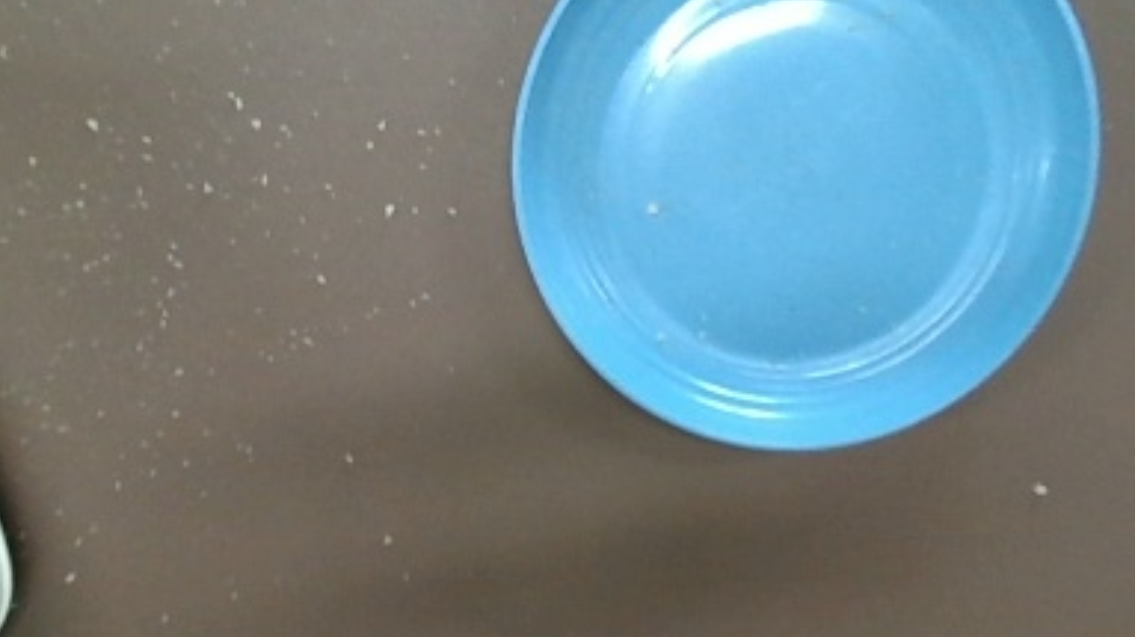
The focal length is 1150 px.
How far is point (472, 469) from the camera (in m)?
0.45
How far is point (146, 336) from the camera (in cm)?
43.5
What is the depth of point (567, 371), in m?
0.44
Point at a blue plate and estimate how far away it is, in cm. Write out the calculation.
Position in the image: (804, 155)
Edge pixels: (514, 151), (1097, 151)
Apparent span = 1097 - 514 = 583 px
Actual span ~ 19.8 cm
Depth = focal length * actual span / apparent span = 1150 * 19.8 / 583 = 39.1 cm
